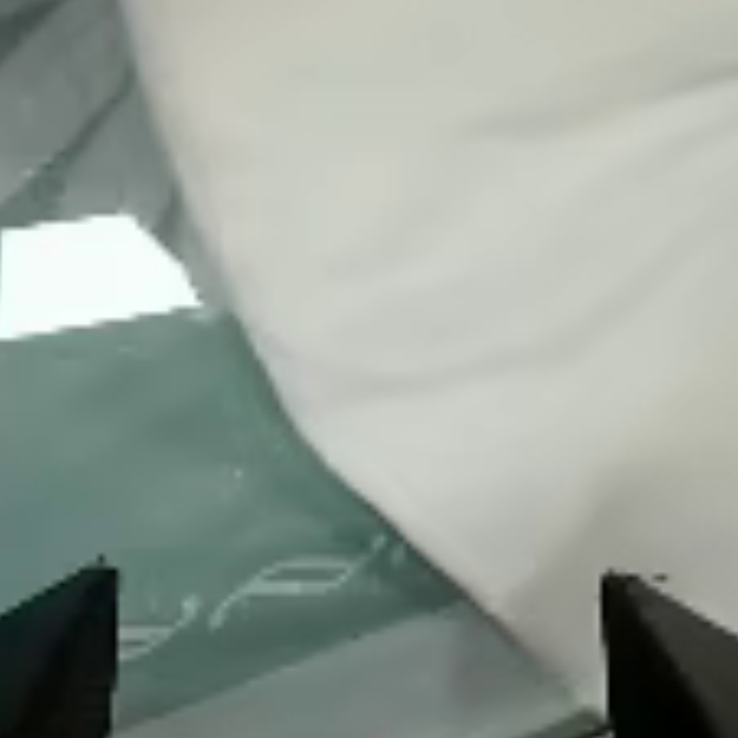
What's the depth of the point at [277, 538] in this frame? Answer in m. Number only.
0.247
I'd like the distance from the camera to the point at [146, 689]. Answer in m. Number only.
0.248
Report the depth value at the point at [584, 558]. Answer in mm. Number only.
299
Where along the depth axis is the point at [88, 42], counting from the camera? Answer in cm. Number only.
18.4
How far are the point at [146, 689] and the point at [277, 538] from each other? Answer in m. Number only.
0.032
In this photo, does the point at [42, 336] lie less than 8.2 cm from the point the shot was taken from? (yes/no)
no
